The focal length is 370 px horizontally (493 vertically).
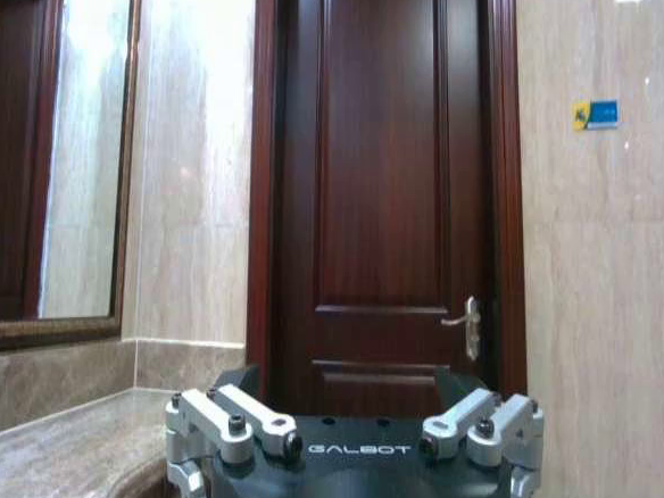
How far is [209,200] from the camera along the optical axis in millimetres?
1236

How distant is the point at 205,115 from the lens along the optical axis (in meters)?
1.275

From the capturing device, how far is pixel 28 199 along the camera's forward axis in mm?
1307

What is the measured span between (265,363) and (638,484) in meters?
1.065

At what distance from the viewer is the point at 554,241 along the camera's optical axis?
3.573ft

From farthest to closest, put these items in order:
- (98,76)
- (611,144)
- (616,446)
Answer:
(98,76) → (611,144) → (616,446)

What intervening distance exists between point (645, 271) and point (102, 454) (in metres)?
1.401

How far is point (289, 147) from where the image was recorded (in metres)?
1.314

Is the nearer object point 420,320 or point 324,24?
point 420,320

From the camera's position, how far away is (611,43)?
1130 millimetres

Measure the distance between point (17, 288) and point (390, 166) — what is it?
140.3 centimetres

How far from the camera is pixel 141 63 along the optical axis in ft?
4.257

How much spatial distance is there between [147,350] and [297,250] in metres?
0.545

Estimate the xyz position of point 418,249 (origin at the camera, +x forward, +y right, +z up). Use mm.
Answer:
(1231, 290, 0)

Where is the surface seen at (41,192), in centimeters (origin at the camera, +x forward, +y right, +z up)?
(129.3, -102.9, 15.0)

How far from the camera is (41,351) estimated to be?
0.859m

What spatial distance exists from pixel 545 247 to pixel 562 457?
0.446 metres

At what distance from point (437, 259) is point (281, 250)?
522 mm

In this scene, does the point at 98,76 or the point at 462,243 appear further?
the point at 98,76

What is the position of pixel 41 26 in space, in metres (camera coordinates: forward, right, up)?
(1.458, -1.157, 0.664)

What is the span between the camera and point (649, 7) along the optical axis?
1.126 metres

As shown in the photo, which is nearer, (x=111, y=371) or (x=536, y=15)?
(x=111, y=371)

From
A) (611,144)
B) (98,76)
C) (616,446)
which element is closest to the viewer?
(616,446)
